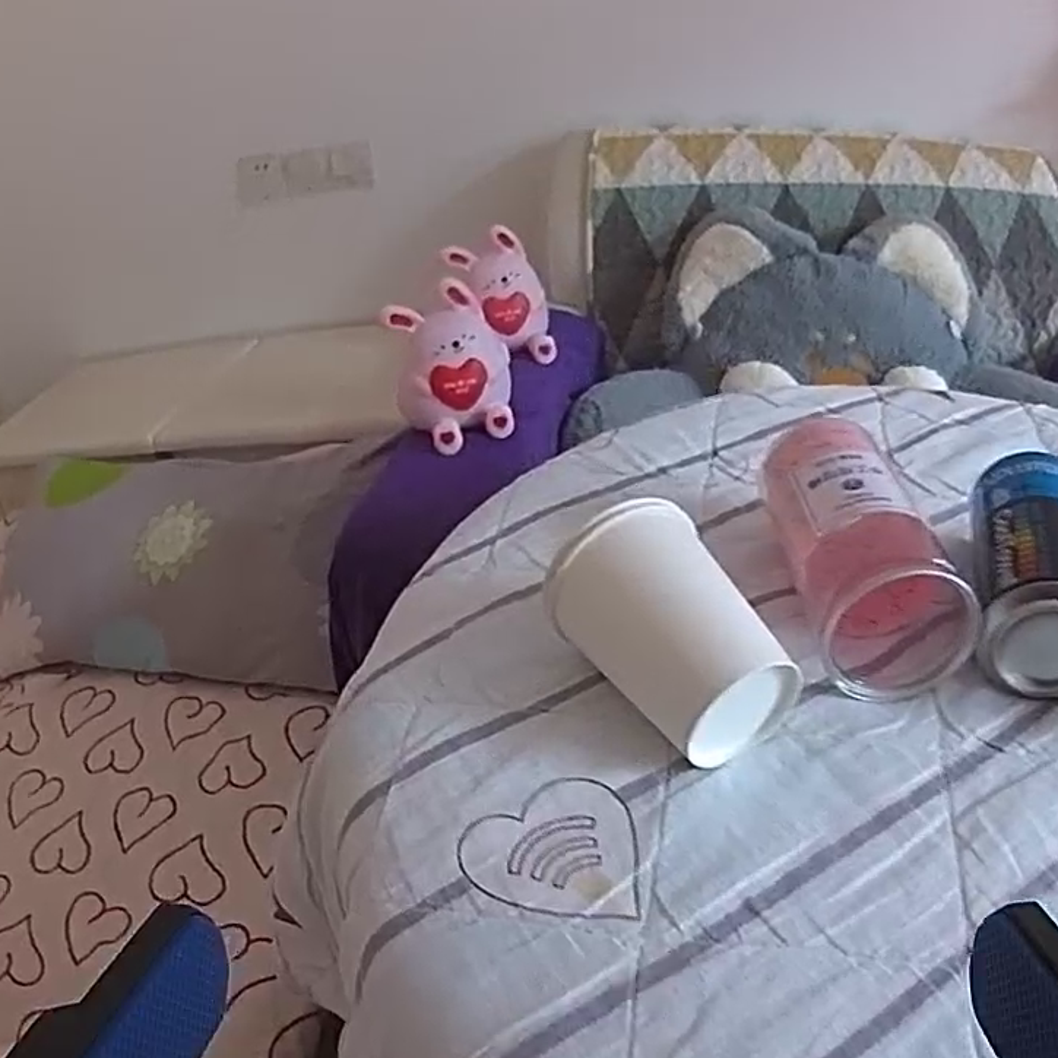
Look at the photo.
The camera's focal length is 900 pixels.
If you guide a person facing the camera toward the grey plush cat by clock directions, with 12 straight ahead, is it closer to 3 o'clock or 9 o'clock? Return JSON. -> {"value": "9 o'clock"}
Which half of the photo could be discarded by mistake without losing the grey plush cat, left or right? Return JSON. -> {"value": "left"}
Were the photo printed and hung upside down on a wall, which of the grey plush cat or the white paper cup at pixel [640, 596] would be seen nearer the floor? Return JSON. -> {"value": "the grey plush cat"}
